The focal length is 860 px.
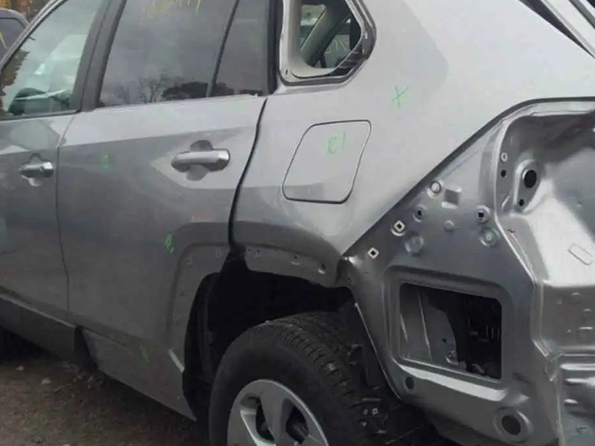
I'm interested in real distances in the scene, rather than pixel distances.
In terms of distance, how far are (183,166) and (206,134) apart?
122mm

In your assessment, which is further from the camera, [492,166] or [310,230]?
[310,230]

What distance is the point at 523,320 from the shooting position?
1.72m

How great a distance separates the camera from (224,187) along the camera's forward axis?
2.43m

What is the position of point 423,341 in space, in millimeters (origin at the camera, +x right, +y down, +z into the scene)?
(288, 271, 1950)

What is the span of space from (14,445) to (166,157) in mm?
1806

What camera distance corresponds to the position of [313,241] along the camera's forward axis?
2.11 meters

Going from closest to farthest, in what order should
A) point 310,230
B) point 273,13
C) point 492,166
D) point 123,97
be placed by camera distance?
point 492,166
point 310,230
point 273,13
point 123,97

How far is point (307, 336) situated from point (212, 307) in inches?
19.7

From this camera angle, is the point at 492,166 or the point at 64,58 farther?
the point at 64,58

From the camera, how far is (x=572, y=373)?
174cm

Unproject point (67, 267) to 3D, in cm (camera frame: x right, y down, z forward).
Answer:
(-84, 17, 331)

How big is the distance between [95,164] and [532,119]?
1.72m

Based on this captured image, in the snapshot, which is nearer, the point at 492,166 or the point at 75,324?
the point at 492,166

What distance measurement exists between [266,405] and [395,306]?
59 centimetres

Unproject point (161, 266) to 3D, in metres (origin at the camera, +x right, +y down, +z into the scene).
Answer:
(-0.41, 0.14, 2.74)

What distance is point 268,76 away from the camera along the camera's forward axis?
8.11 ft

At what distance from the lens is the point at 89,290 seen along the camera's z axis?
3204mm

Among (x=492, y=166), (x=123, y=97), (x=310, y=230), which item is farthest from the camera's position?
(x=123, y=97)

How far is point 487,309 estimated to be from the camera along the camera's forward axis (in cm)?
192

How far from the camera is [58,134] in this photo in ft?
10.9

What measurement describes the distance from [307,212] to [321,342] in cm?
34

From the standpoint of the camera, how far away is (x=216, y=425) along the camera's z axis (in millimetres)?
2588
